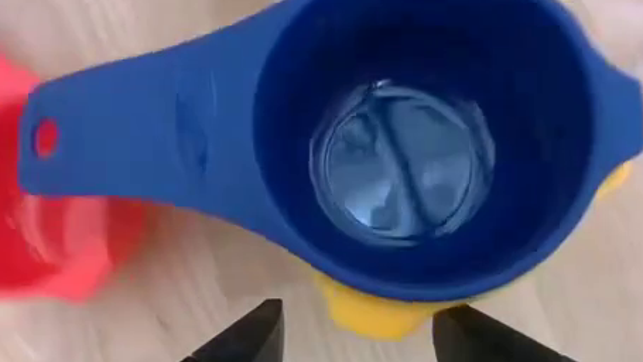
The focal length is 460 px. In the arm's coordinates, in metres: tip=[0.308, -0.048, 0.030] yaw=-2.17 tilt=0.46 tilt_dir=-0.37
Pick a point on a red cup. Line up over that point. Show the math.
Red cup: at (14, 222)
Spot straight below the gripper: (359, 307)
Offset right in the picture ~ -0.105 m
Offset up in the picture ~ 0.025 m
Picture right, in the arm's axes = (cos(yaw), sin(yaw)) = (cos(-2.17), sin(-2.17)) = (-0.564, -0.826)
Picture up, in the arm's axes = (-sin(yaw), cos(yaw)) = (0.826, -0.564)
Move = offset right * picture right + offset up * picture up = -0.105 * (-0.564, -0.826) + 0.025 * (0.826, -0.564) = (0.080, 0.073) m
Target = tip + move = (0.308, -0.048) + (0.080, 0.073) = (0.388, 0.025) m
Distance to move = sqrt(0.080**2 + 0.073**2) = 0.108 m
Lined up to begin with (within 0.02 m)? 0.108 >= 0.02, so no
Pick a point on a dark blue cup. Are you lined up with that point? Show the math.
Dark blue cup: at (445, 136)
Spot straight below the gripper: (359, 307)
Offset right in the picture ~ 0.023 m
Offset up in the picture ~ 0.046 m
Picture right, in the arm's axes = (cos(yaw), sin(yaw)) = (cos(-2.17), sin(-2.17)) = (-0.564, -0.826)
Picture up, in the arm's axes = (-sin(yaw), cos(yaw)) = (0.826, -0.564)
Move = offset right * picture right + offset up * picture up = 0.023 * (-0.564, -0.826) + 0.046 * (0.826, -0.564) = (0.025, -0.045) m
Target = tip + move = (0.308, -0.048) + (0.025, -0.045) = (0.333, -0.093) m
Distance to move = sqrt(0.025**2 + (-0.045)**2) = 0.051 m
Lined up (within 0.02 m)? 0.051 >= 0.02, so no
